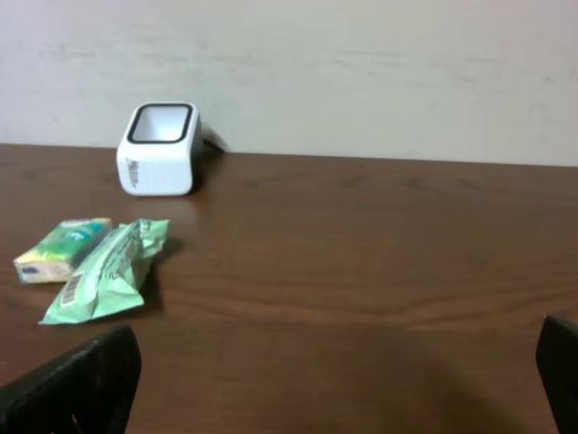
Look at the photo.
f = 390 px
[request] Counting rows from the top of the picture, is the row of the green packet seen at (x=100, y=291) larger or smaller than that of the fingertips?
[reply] Smaller
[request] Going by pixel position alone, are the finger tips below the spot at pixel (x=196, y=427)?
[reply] No
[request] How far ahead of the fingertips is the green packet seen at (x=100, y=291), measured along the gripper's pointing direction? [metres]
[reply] 0.173 metres
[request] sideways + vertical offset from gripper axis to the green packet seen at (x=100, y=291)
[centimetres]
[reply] Left 17.8 centimetres; down 10.5 centimetres
